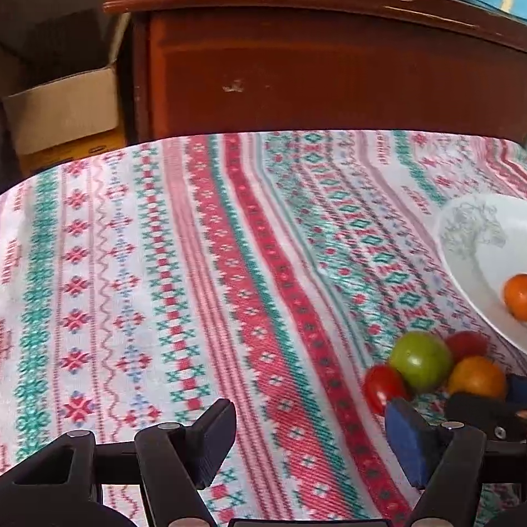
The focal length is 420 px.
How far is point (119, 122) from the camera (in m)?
0.38
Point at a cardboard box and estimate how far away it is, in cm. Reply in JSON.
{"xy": [68, 117], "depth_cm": 34.0}
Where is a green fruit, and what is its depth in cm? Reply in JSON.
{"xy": [420, 356], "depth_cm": 19.6}
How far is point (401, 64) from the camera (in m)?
0.32
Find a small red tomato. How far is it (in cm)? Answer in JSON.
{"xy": [383, 384], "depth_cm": 19.2}
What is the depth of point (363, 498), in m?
0.17
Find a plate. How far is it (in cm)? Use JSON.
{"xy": [492, 238], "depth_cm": 30.9}
